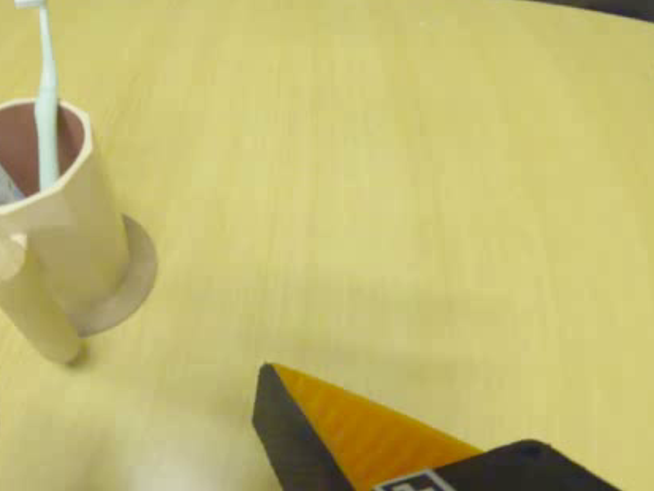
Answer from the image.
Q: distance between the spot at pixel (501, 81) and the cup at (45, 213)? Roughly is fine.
34 centimetres
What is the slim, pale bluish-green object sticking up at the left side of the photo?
It is a toothbrush.
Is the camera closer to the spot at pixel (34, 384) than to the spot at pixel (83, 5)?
yes
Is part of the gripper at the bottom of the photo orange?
Yes, it is.
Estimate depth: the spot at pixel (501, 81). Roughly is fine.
37 centimetres
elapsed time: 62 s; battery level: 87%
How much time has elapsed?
62 seconds
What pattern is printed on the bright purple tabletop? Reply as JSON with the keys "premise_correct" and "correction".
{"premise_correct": false, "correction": "The tabletop is not purple; it is a pale yellowish wood colour with a faint grain."}
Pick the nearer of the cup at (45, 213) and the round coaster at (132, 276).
the cup
